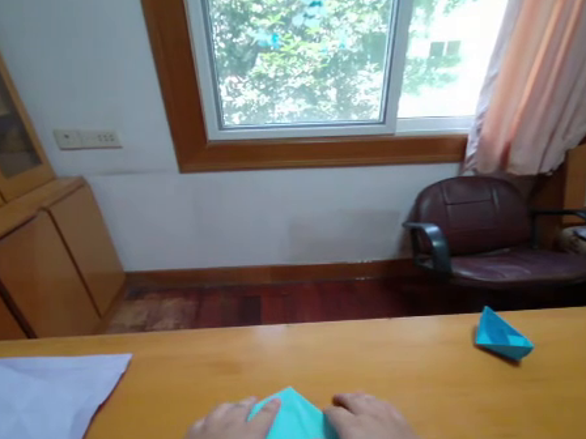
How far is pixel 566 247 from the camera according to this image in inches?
66.07

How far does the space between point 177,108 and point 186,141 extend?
0.494 ft

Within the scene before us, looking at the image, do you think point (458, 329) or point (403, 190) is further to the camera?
point (403, 190)

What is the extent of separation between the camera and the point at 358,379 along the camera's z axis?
47.2 cm

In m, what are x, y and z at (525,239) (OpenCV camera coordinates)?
(0.965, 0.118, 1.729)

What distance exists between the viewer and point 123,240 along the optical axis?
6.523ft

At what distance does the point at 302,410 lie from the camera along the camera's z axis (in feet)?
1.36

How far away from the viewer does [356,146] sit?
177.0 centimetres

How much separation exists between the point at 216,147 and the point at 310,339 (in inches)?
52.94

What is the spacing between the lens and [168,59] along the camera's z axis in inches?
61.02

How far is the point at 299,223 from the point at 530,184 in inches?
38.63

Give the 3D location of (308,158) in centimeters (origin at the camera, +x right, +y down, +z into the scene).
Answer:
(6.3, -31.8, 178.5)

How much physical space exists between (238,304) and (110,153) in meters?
0.99

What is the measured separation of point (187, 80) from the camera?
5.238 ft

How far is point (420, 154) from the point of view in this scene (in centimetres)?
182.9

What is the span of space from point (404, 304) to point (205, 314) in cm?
87.2

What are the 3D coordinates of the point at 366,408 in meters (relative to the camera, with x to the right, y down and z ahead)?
(0.075, 0.252, 0.373)

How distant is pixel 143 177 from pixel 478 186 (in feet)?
4.56

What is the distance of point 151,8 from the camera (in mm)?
1484
